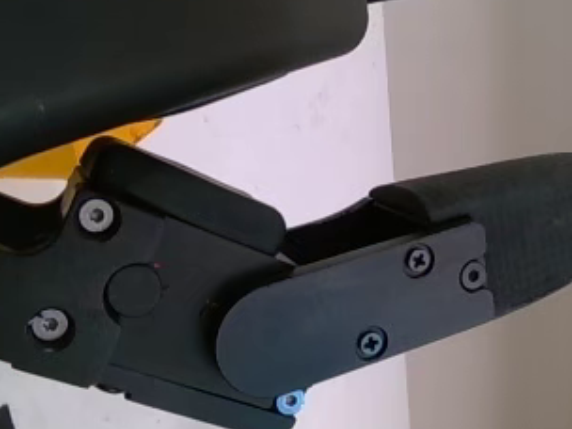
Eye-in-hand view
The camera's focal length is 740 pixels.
Relative to the camera, the point at 510,356 sits at a depth of 56.3 centimeters.
The z-distance from the camera to the point at 490,405 is 59.4 centimeters.
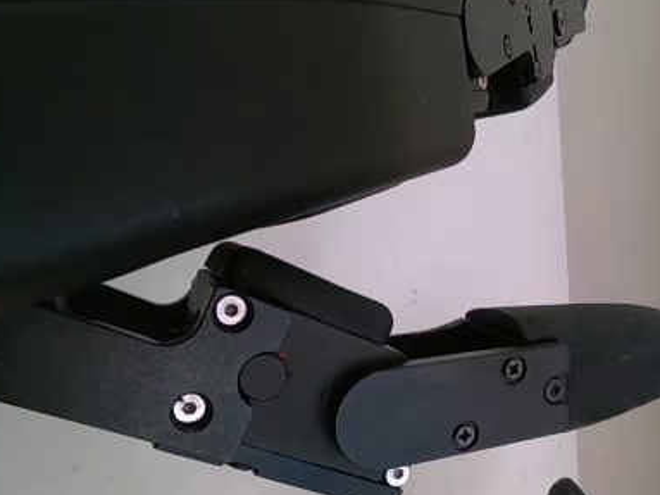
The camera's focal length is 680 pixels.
Relative to the camera, the point at 602,463 sits at a depth of 51.2 centimeters.
The z-distance from the camera to the point at 569,173 is 45.5 centimeters.
